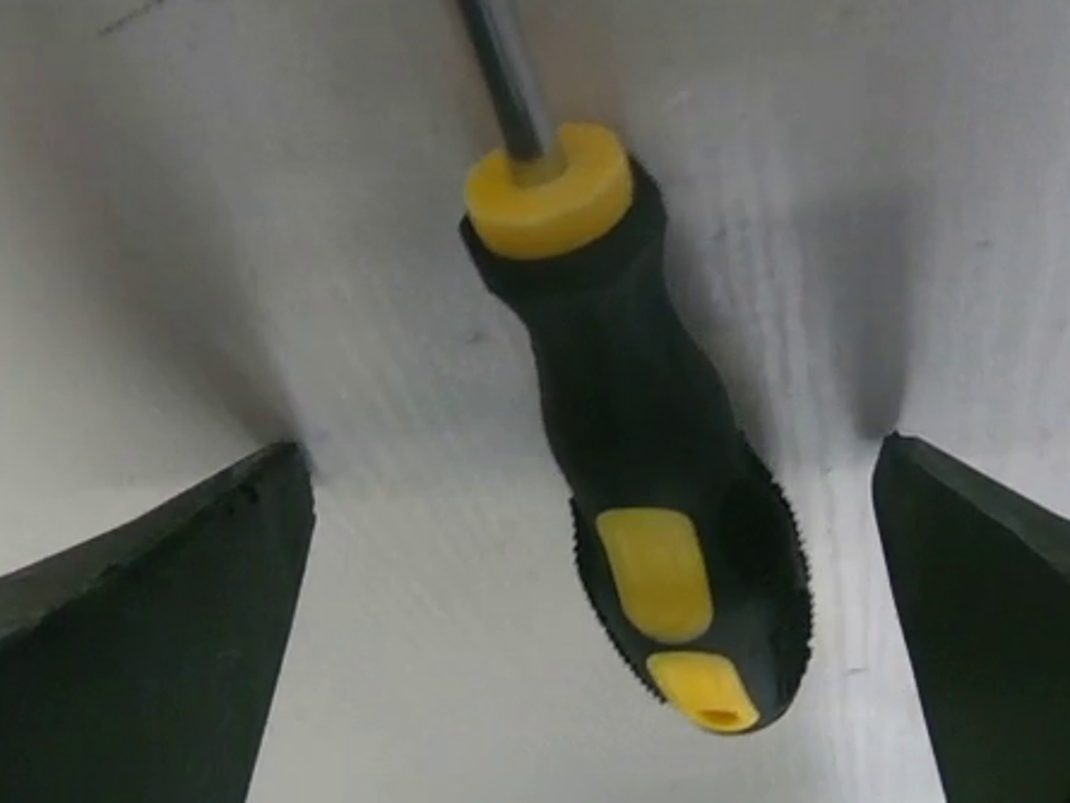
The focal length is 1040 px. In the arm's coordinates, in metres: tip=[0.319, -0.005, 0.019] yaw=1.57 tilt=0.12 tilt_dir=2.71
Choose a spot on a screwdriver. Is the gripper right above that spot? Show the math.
Screwdriver: at (640, 457)
Where the gripper would land: (593, 446)
Gap right in the image ~ 0.005 m
Gap up in the image ~ 0.020 m
Image right, in the arm's axes = (cos(yaw), sin(yaw)) = (cos(1.57), sin(1.57)) = (0.001, 1.000)
Image up, in the arm's axes = (-sin(yaw), cos(yaw)) = (-1.000, 0.001)
Move = gap right * image right + gap up * image up = 0.005 * (0.001, 1.000) + 0.020 * (-1.000, 0.001) = (-0.020, 0.005) m
New position = tip + move = (0.319, -0.005) + (-0.020, 0.005) = (0.299, 0.000) m
Length of the move = sqrt((-0.020)**2 + 0.005**2) = 0.021 m
Lined up (within 0.02 m)? 0.021 >= 0.02, so no
